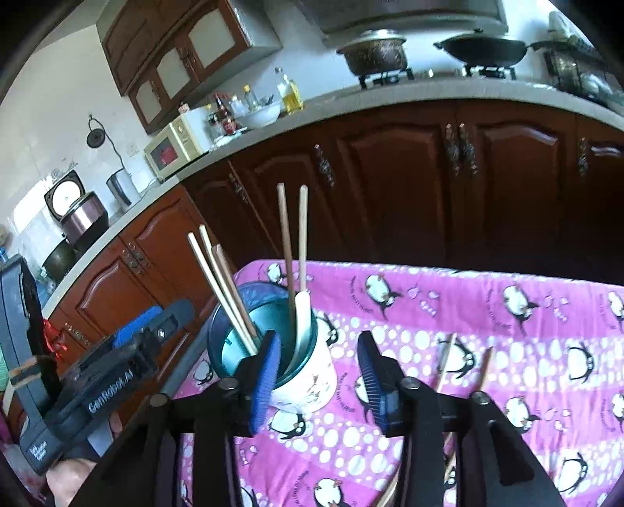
Which is nearer to us in this shot, the surface at <459, 337> or the surface at <391, 241>? Answer in a sentence. -> Pretty sure it's the surface at <459, 337>.
Tell me which of the surface at <133, 264> and the surface at <260, 365> is more distant from the lens. Answer in a sentence. -> The surface at <133, 264> is farther.
What's the z-distance of the surface at <184, 366> from the camera? Tell me briefly. -> Close to 110.0 cm.
Work out how far the surface at <163, 229> is from the camera's viewpoint. Answer in a sentence. -> It's 97.6 cm away.
